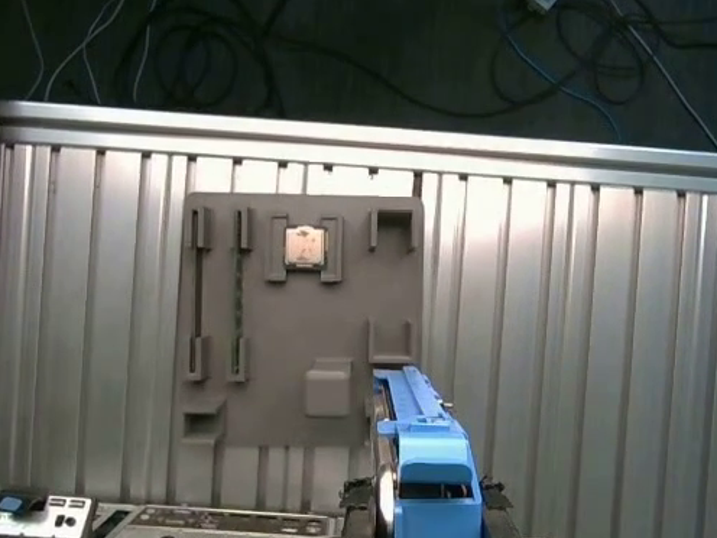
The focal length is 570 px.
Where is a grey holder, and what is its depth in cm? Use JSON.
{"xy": [299, 285], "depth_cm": 49.3}
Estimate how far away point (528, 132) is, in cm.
134.0
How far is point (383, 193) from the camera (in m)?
0.505
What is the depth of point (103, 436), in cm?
49.7
